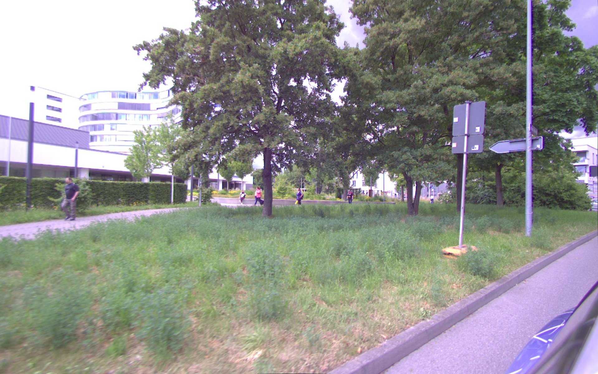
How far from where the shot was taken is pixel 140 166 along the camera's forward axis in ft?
85.6

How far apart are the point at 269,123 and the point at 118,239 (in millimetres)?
4946

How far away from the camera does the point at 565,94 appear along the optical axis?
12.7 m

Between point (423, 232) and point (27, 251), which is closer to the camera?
point (27, 251)

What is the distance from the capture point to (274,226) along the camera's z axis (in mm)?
8634

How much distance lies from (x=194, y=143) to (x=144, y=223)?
9.62 feet

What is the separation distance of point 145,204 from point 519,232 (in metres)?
20.7

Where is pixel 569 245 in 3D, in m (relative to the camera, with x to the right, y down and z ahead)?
(6.69, 1.45, 7.53)

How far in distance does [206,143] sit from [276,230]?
3544mm

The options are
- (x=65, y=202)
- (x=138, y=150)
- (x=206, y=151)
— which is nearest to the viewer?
(x=206, y=151)

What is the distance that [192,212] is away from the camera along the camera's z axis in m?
12.2

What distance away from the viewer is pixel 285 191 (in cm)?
3064

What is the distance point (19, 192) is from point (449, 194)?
120 feet

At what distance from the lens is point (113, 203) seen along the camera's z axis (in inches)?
747

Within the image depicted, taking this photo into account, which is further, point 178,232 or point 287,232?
point 287,232

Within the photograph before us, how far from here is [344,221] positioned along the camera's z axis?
894 centimetres

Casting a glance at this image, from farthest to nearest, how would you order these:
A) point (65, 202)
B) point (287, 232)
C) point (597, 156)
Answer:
1. point (597, 156)
2. point (65, 202)
3. point (287, 232)

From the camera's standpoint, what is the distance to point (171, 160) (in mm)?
10378

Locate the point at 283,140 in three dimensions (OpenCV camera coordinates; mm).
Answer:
(-339, -1261, 9347)

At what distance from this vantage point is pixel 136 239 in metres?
6.95

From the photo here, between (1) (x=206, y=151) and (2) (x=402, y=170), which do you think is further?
(2) (x=402, y=170)

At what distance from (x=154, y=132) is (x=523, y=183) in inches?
1280

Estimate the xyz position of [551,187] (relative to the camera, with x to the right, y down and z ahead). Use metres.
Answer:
(23.36, 0.35, 28.18)
